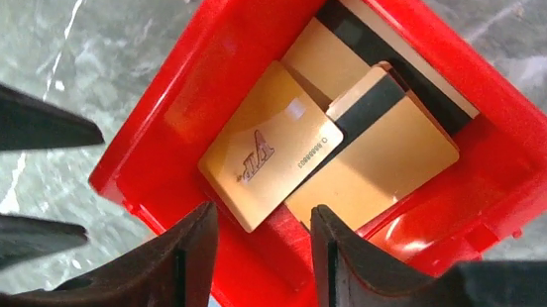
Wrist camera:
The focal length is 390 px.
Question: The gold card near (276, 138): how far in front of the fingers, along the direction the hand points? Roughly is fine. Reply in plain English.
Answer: Only counting the approach direction, the gold card near (276, 138) is forward of the fingertip plane by 2 in.

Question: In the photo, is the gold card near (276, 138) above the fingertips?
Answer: Yes.

